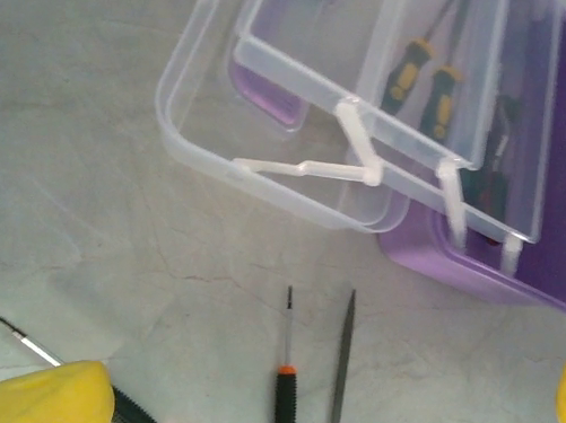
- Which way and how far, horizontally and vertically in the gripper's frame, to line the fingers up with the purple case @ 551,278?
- 17.6cm to the right, 12.5cm down
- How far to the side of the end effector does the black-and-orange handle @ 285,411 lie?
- 2.7cm to the left
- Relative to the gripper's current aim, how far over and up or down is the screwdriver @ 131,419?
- 10.2cm to the left, 11.9cm down
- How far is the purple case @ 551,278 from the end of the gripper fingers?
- about 31.3cm
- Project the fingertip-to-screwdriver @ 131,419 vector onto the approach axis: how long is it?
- about 9.0cm
